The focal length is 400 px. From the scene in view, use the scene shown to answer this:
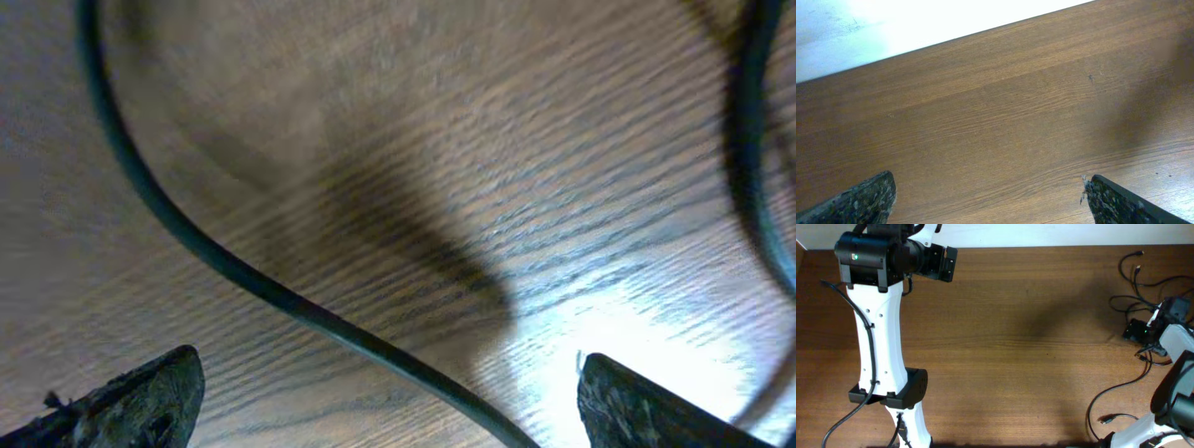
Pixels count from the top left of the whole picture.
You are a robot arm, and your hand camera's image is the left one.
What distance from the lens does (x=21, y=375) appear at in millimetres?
115

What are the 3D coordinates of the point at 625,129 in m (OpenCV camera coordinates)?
(0.064, -0.026, 0.112)

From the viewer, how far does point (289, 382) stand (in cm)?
11.6

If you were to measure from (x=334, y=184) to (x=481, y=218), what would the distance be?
42 mm

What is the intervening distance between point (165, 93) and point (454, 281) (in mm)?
95

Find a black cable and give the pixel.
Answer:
(249, 280)

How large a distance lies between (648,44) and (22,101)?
0.172m

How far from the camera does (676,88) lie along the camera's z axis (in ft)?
0.365

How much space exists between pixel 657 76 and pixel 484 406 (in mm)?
105

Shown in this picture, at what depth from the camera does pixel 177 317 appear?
115 mm

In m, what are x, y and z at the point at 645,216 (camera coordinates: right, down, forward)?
(0.072, -0.002, 0.114)

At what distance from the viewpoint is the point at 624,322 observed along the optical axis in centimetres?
11.6

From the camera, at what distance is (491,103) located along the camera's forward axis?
11.1cm

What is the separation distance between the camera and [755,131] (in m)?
0.112

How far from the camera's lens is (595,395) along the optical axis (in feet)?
0.287
